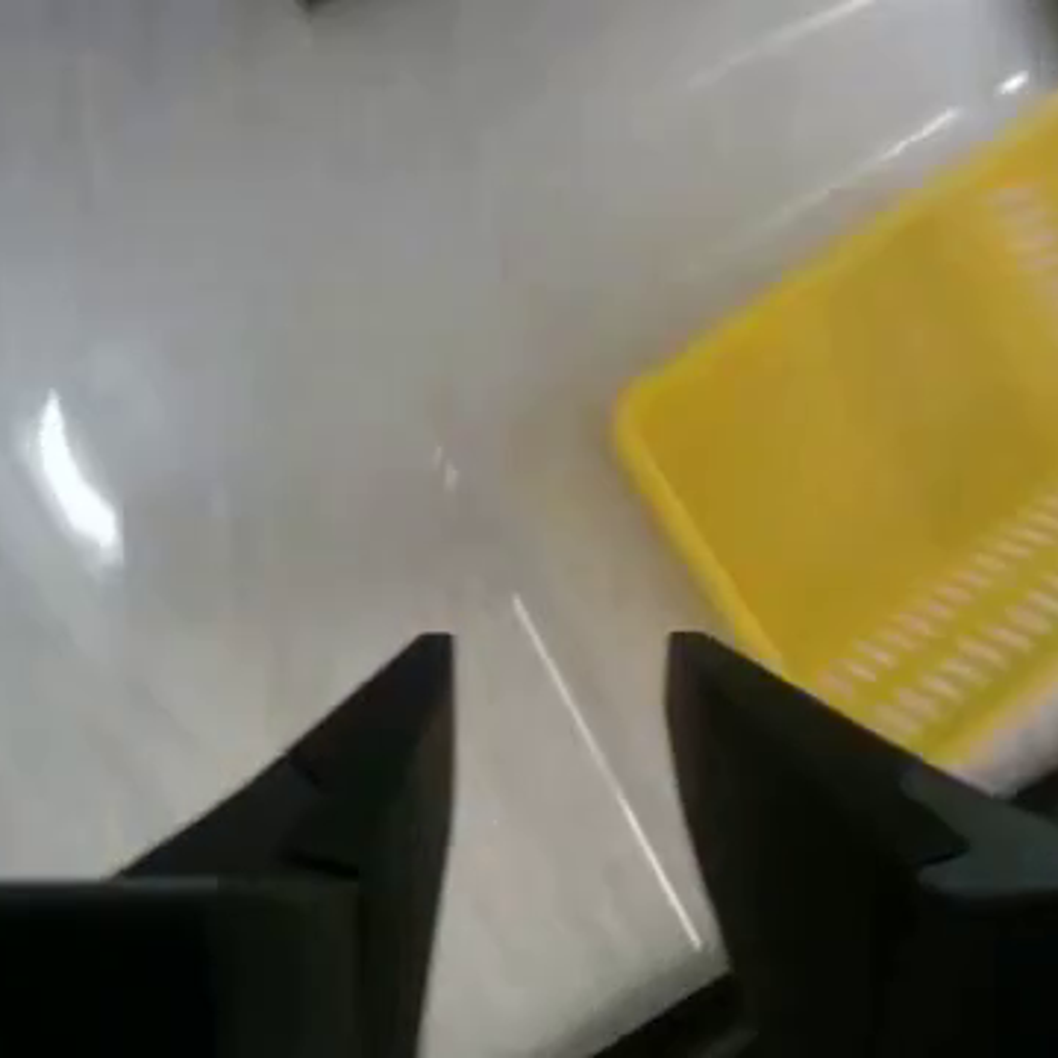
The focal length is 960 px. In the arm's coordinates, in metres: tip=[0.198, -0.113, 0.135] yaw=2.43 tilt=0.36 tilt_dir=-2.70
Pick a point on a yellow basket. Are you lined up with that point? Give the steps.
Yellow basket: pixel (1000, 424)
Where the gripper would land: (449, 579)
Error right in the image ≈ 0.166 m
Error up in the image ≈ 0.045 m
Image right, in the arm's axes = (cos(yaw), sin(yaw)) = (cos(2.43), sin(2.43)) = (-0.757, 0.653)
Image up, in the arm's axes = (-sin(yaw), cos(yaw)) = (-0.653, -0.757)
Move = error right · image right + error up · image up = 0.166 · (-0.757, 0.653) + 0.045 · (-0.653, -0.757) = (-0.155, 0.074) m
Target = tip + move = (0.198, -0.113) + (-0.155, 0.074) = (0.043, -0.039) m
Distance to move = √((-0.155)² + 0.074²) = 0.172 m
Lined up (within 0.02 m)? 0.172 ≥ 0.02, so no
